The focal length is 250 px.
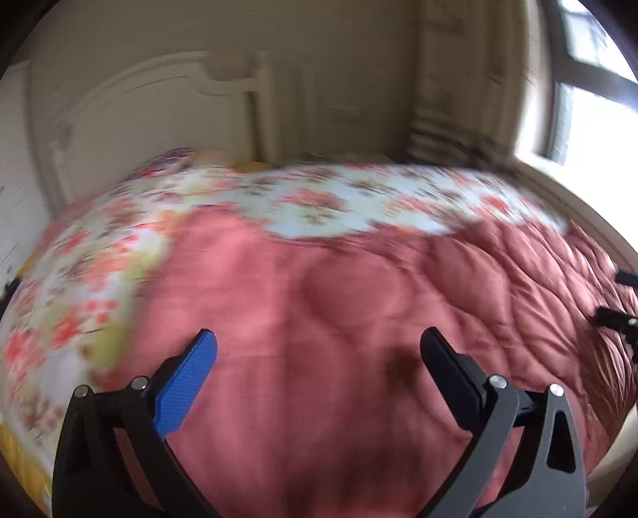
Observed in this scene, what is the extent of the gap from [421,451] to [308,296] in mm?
110

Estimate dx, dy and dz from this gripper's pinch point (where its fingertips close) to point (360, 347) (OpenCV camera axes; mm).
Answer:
(22, 9, -11)

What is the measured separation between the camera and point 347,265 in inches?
6.66

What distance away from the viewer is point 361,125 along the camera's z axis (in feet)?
3.48

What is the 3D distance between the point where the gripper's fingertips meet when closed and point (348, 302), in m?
0.02

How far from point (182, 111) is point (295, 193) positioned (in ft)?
3.22

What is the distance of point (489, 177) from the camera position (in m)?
0.51

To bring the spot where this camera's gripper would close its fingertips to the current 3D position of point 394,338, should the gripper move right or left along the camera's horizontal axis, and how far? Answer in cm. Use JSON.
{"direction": "right", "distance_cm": 4.1}

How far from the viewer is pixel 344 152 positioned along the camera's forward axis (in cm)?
113.0

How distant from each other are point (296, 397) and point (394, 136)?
4.237 ft

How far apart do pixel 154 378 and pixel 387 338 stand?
11.0 cm

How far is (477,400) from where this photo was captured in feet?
0.20

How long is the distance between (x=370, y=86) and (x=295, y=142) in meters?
0.47

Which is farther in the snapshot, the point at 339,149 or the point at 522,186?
the point at 339,149

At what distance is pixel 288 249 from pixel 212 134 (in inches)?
43.52

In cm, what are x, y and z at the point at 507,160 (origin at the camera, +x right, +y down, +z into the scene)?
(54.8, -29.4, 50.9)

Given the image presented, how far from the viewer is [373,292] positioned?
147 mm

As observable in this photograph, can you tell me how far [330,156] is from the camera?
1.07 metres

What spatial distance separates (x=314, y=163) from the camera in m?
1.00

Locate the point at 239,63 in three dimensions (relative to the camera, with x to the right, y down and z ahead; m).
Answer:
(-0.361, -0.904, 0.801)

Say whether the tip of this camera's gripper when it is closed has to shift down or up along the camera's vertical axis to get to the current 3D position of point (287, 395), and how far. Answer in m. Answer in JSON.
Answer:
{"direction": "down", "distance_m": 0.028}

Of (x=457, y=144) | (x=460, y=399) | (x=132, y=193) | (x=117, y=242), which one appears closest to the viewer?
(x=460, y=399)

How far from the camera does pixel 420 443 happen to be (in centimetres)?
8.0

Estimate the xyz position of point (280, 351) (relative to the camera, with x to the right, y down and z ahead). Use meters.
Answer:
(-0.019, 0.047, 0.121)

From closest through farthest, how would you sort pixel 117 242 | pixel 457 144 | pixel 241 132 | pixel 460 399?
pixel 460 399 < pixel 117 242 < pixel 457 144 < pixel 241 132

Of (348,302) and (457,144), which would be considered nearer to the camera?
(348,302)

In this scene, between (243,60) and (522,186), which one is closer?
(522,186)
